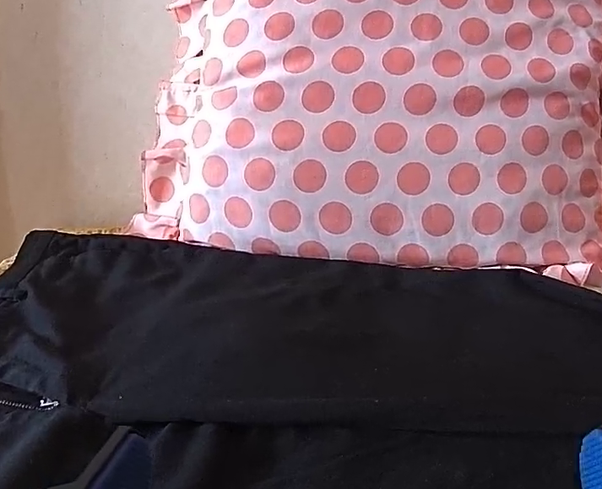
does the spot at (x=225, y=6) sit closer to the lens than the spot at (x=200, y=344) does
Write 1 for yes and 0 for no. 0
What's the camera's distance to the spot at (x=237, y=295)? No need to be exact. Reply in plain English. The spot at (x=237, y=295) is at a depth of 39 cm.
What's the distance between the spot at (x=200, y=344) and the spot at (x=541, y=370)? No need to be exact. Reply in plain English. The real-world distance between the spot at (x=200, y=344) and the spot at (x=541, y=370) is approximately 21 cm.
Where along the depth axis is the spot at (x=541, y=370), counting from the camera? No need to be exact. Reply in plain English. Judging by eye, the spot at (x=541, y=370) is 29 cm from the camera.
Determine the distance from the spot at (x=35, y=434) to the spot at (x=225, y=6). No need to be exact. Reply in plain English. A string stretched from the spot at (x=35, y=434) to the spot at (x=225, y=6) would measure 41 cm.
